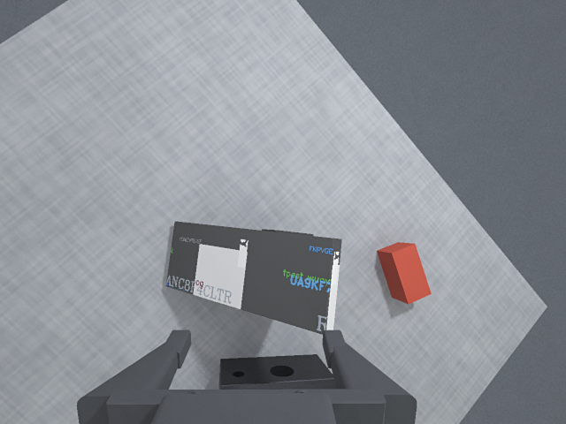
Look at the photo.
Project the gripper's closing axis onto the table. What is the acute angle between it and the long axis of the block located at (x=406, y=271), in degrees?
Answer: 71 deg
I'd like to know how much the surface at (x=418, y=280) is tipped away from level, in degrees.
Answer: 0 deg
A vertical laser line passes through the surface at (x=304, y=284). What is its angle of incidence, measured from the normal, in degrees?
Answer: 46 deg
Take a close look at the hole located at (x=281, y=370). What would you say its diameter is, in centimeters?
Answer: 2.3 cm
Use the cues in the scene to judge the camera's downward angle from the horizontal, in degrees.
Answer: 78 deg
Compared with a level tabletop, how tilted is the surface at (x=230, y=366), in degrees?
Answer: 90 deg
